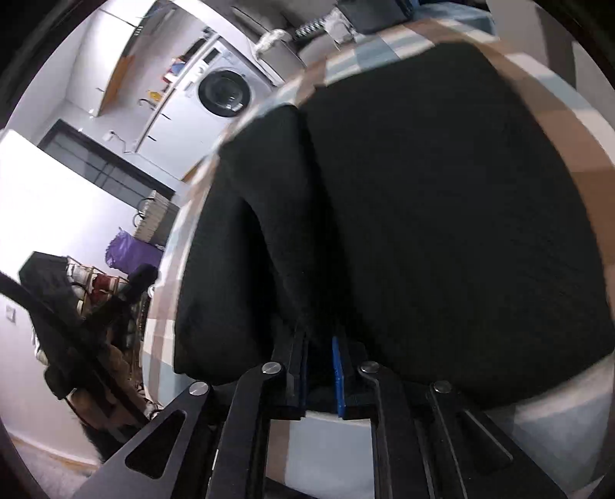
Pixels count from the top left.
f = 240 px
* **excess range of point (x=213, y=103) relative to point (x=435, y=338) (millimetres):** 1526
* **Distance (point (x=435, y=338), point (x=313, y=109)) (millimetres):** 272
* **point (x=357, y=255) distance to camera (millimetres):** 138
* **line length point (x=406, y=94) to point (x=357, y=255) (millimetres):** 166
* **3D dist point (x=213, y=103) to point (x=454, y=252) (millimetres):** 2361
* **viewer distance to point (x=135, y=264) (millimetres):** 1291
* **estimated depth of point (x=454, y=252) (millimetres):** 105
* **farther item, point (x=406, y=94) vs point (x=313, y=109):** point (x=313, y=109)
